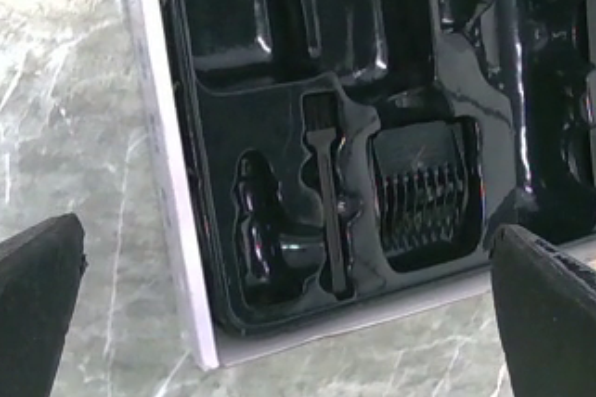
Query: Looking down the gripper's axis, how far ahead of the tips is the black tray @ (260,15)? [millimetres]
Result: 161 millimetres.
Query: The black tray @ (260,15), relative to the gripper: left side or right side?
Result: Left.
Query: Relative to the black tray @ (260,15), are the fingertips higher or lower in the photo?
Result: Lower.
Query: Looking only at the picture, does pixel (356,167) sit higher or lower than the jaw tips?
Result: Higher.
